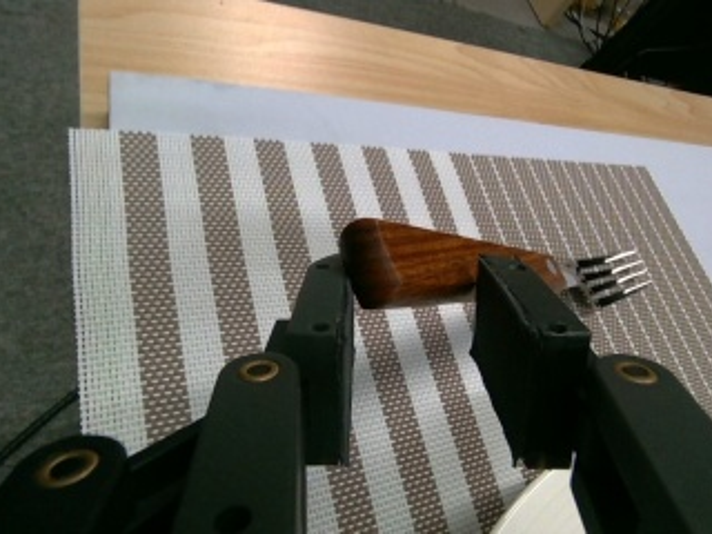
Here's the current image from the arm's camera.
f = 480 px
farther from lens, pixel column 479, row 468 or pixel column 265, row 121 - pixel column 265, row 121
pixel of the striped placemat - column 236, row 210
